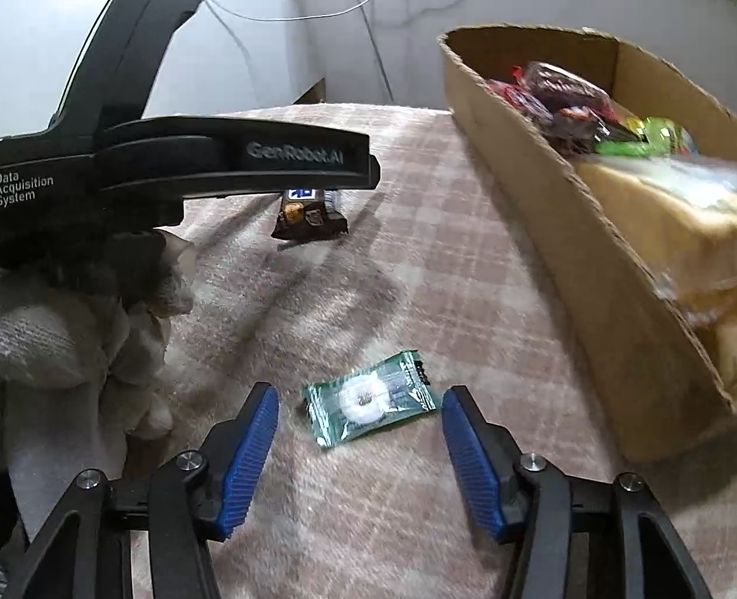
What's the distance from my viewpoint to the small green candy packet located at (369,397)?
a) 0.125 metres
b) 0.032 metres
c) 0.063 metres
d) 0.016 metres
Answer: a
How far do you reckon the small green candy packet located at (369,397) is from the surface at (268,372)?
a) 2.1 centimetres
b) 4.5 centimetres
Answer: b
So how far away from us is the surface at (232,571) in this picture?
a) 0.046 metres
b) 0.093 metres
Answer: b
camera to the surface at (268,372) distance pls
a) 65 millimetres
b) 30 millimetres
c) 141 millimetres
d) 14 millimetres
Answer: c
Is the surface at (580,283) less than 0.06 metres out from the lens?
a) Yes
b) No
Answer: b
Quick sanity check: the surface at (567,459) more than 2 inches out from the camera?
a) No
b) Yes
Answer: b
